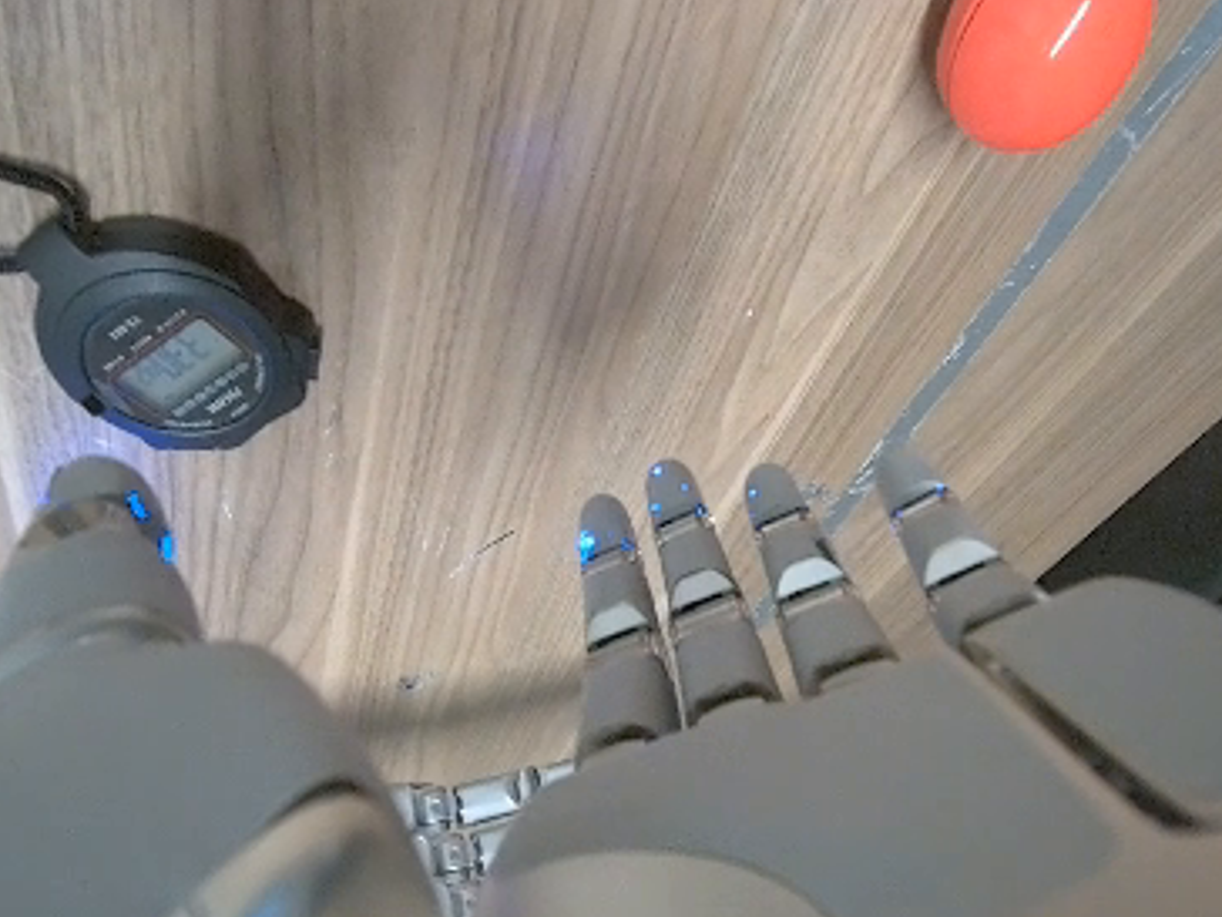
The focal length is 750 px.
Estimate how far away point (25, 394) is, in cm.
21.7
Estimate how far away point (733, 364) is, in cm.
29.9
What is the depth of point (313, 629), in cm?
34.0
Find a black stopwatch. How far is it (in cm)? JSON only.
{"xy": [176, 337], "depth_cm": 20.0}
